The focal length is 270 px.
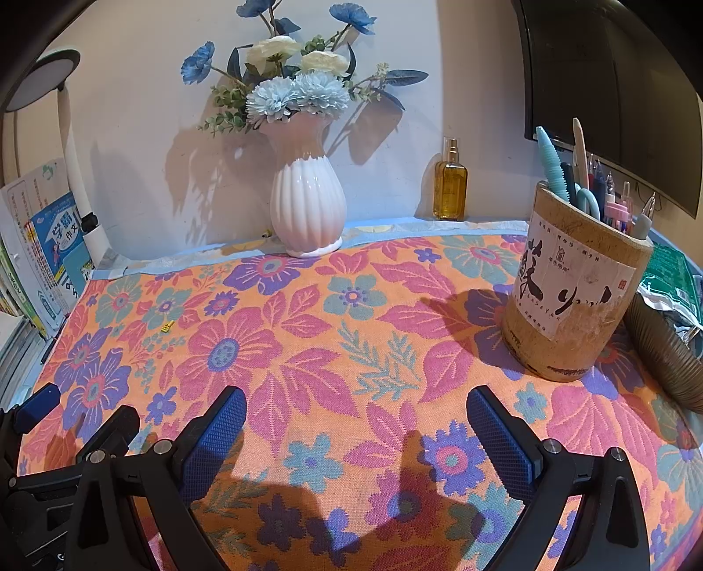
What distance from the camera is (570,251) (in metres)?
0.115

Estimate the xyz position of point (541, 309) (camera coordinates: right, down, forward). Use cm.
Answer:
(12.3, -0.1, 14.8)

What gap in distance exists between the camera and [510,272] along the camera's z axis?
0.263 meters

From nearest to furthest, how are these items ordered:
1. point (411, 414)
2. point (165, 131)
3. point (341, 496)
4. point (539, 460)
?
point (539, 460)
point (341, 496)
point (411, 414)
point (165, 131)

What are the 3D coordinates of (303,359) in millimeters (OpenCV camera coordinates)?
(-38, 36, 198)

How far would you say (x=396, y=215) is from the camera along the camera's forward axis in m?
0.423

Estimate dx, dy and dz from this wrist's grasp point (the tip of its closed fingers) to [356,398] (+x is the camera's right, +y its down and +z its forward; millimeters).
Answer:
(0, 20, 41)

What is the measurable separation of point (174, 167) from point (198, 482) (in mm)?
457

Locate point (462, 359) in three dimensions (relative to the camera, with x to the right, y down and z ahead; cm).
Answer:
(7.9, 3.5, 18.5)

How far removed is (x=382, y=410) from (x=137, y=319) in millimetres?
300

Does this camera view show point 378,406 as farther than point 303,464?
Yes

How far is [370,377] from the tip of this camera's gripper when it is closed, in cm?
5.4

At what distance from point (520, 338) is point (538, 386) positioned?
0.039m

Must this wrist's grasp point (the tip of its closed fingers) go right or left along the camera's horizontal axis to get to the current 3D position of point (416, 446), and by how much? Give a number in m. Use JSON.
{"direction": "right", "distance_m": 0.035}

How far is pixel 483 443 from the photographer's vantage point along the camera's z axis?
3.41 inches

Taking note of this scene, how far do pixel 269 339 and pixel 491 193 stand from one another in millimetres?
429

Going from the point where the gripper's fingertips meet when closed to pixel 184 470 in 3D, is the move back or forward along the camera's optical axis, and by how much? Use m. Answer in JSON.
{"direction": "back", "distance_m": 0.073}

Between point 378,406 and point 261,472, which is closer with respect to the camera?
point 261,472

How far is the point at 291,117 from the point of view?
21.4 cm

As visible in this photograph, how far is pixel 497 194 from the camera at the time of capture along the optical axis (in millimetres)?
402

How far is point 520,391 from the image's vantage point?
15.7 centimetres

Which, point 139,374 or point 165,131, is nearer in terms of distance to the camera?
point 139,374

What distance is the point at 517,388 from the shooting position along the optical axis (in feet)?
0.522

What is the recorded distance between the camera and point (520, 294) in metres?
0.168

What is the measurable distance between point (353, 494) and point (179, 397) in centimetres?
14.8

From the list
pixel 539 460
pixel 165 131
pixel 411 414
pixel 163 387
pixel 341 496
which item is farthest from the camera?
pixel 165 131

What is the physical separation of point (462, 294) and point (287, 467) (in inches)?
8.15
